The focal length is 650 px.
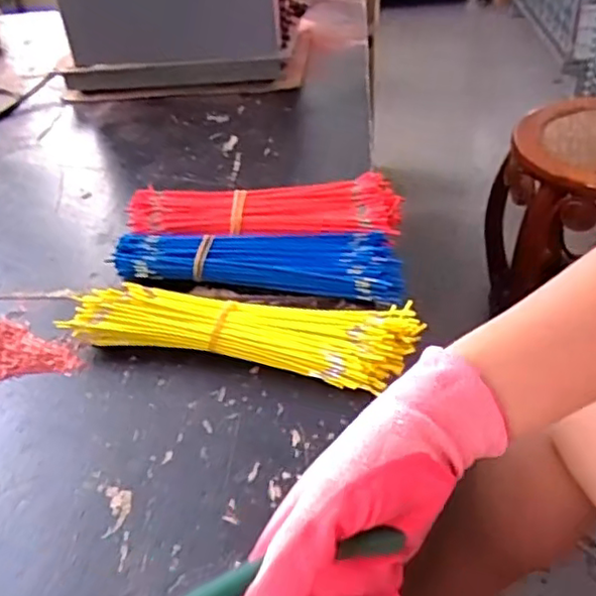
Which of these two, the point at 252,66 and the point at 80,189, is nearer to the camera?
the point at 80,189

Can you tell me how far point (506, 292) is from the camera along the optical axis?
123.9cm

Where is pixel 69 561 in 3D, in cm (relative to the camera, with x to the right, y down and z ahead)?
(-13.5, 15.4, 38.3)

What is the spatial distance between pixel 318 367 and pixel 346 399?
0.030 metres

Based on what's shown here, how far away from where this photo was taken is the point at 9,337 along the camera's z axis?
1.728 feet

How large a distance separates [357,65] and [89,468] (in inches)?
27.49

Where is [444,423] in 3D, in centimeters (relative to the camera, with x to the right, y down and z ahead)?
(6.4, 5.5, 29.6)

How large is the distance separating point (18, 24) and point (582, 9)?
144.0 cm

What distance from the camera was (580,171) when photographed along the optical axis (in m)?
1.001

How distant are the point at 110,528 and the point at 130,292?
193mm

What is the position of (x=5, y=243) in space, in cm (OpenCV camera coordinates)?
(-30.0, -5.6, 65.1)

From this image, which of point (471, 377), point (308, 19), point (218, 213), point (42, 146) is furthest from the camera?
point (308, 19)

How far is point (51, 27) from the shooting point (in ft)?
3.610

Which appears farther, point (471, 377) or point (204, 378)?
point (204, 378)

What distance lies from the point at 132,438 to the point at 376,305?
216mm

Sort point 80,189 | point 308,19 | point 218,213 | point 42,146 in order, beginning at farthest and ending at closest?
point 308,19, point 42,146, point 80,189, point 218,213

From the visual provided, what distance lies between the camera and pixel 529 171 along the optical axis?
1.031m

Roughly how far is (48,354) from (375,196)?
1.037 feet

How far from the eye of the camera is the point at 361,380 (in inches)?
17.91

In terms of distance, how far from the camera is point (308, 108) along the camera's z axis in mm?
852

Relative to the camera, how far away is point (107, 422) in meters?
0.460

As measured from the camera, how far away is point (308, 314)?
1.624 feet
